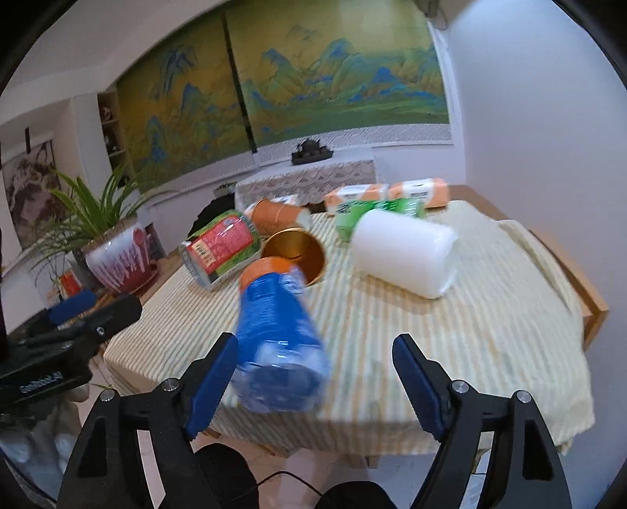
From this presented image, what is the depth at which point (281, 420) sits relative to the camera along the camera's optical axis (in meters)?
0.156

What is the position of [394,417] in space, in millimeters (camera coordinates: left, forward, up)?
(-53, 135, -98)

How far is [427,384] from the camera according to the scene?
75 mm

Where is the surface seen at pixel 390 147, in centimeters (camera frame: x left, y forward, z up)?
(-53.8, 150.8, 88.5)

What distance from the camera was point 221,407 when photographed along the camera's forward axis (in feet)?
0.561

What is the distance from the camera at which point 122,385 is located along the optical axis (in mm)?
250

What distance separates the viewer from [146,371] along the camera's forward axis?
203 mm

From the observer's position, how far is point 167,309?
301 mm

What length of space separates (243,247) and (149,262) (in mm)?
303

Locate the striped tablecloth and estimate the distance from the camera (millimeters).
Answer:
(451, 333), 181 millimeters

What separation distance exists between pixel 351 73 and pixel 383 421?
184.7cm

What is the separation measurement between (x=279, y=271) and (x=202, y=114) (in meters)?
2.073

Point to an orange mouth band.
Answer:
(268, 266)

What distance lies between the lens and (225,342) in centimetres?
10.2

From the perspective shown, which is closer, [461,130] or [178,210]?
[461,130]

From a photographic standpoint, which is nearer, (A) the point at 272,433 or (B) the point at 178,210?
(A) the point at 272,433

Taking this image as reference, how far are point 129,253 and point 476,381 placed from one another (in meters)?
0.556

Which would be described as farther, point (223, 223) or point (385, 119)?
point (385, 119)

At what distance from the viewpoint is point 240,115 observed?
1.520 metres
